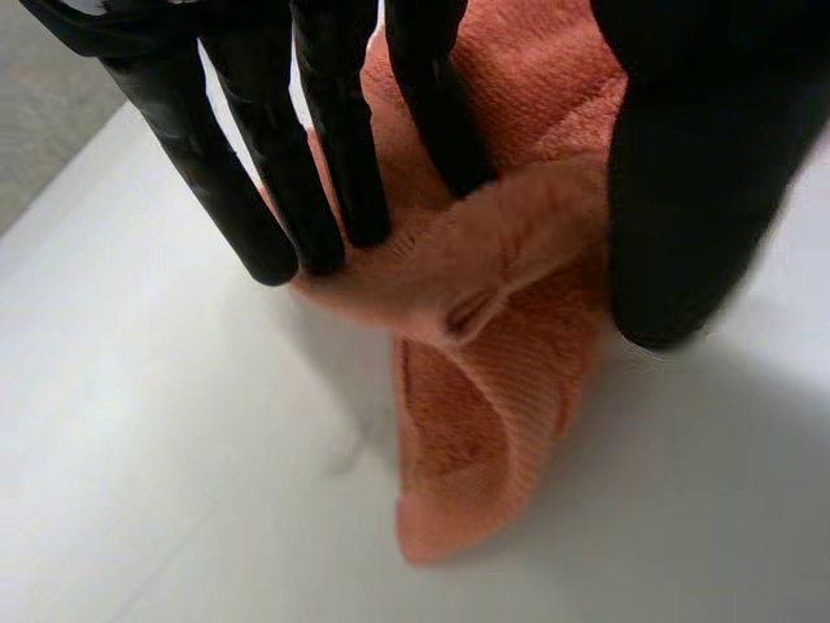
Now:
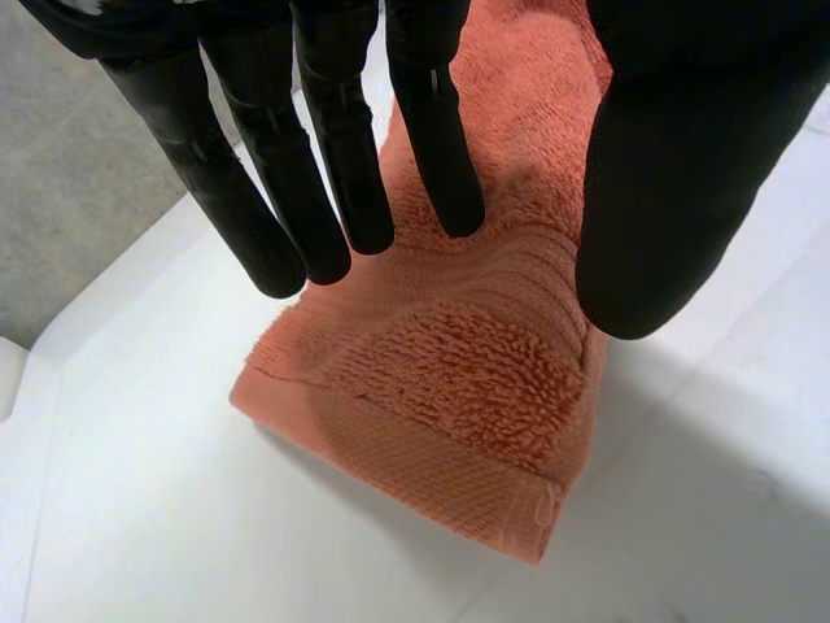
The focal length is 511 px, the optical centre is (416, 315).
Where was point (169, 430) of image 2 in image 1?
[58, 370]
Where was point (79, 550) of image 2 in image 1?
out of view
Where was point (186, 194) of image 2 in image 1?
[71, 160]
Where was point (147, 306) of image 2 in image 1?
[36, 270]
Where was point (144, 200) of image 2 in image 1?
[26, 169]
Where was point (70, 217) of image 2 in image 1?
out of view
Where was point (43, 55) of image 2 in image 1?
out of view
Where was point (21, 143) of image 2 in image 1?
out of view
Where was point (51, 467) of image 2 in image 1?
out of view
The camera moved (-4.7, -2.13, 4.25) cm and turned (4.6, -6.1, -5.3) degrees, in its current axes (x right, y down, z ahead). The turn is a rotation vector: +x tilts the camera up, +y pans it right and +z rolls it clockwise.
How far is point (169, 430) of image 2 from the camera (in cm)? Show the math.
Same point in image 1: (58, 370)
Lens distortion: small
Without the rotation = (58, 370) rotated by (-4.6, 6.1, 5.3) degrees = (126, 378)
Parallax in y = 378 - 430 = -52 px
Pixels from centre = 378 - 315 = 63 px
Depth = (focal length * move down - pixels from centre * move ahead) / parallax = (511 * (-2.13) - 63 * 4.25) / (-52) = (-1088.43 - 267.75) / (-52) = -1356.18 / (-52) = 26.1 cm
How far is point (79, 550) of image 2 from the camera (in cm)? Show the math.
Same point in image 1: out of view, so can't triangulate
Estimated depth ≈ 23.2 cm
